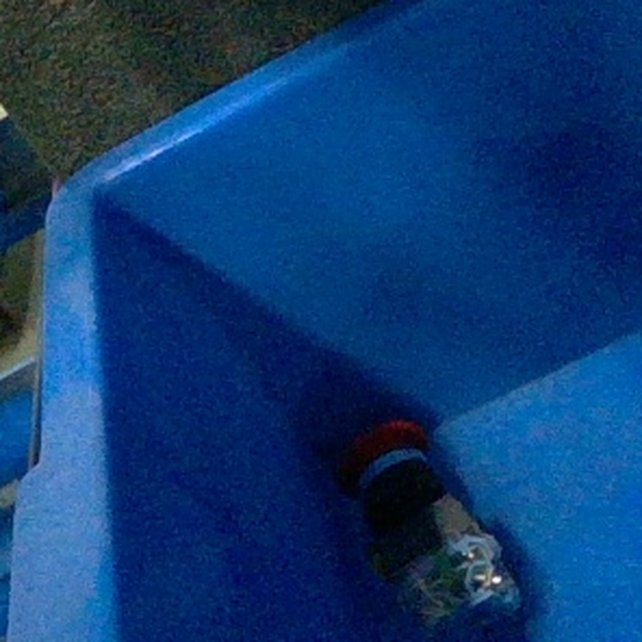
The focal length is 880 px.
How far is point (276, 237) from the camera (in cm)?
29.0
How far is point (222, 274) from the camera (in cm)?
29.3
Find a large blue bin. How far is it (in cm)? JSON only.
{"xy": [610, 189], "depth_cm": 30.6}
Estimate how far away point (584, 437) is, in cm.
32.8
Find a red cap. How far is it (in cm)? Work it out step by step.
Position in the image: (397, 434)
Edge pixels: (337, 476), (420, 425)
Apparent span = √((420 − 337)² + (476 − 425)²) = 97 px
Actual span ≈ 3.7 cm
Depth = focal length × actual span ÷ apparent span = 880 × 3.7 ÷ 97 = 33.6 cm
